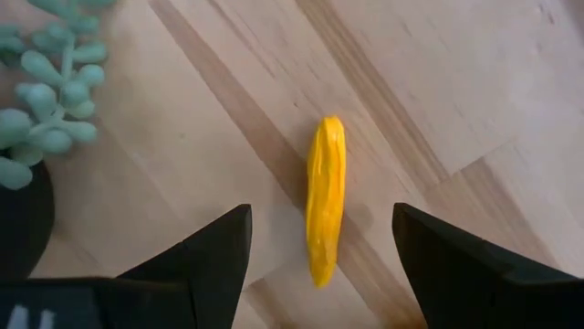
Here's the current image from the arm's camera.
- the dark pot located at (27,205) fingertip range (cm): 10.4
